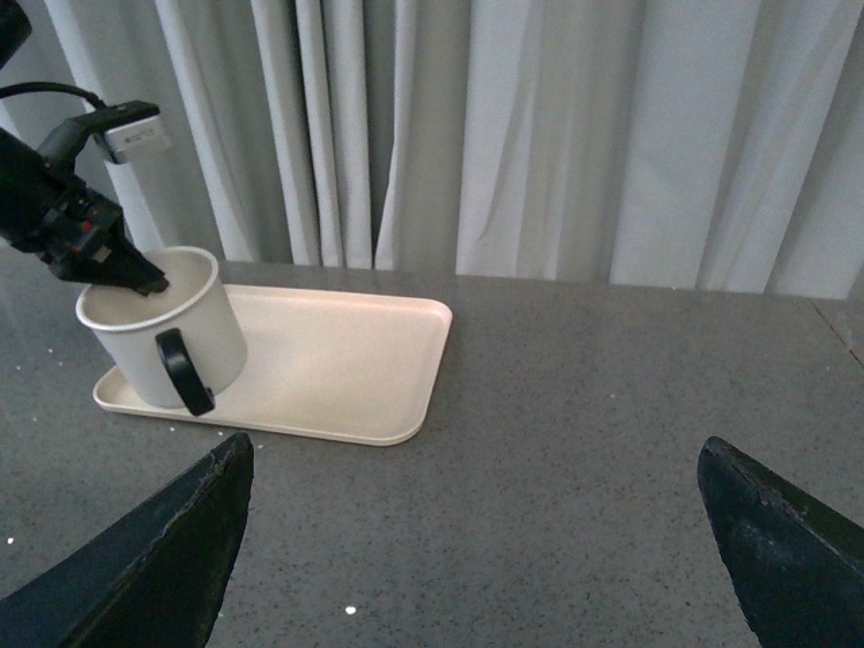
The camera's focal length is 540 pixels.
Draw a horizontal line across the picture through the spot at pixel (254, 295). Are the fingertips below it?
Yes.
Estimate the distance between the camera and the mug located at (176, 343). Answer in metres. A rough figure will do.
0.37
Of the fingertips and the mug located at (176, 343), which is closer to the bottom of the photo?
The fingertips.
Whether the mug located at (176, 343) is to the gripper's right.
No.
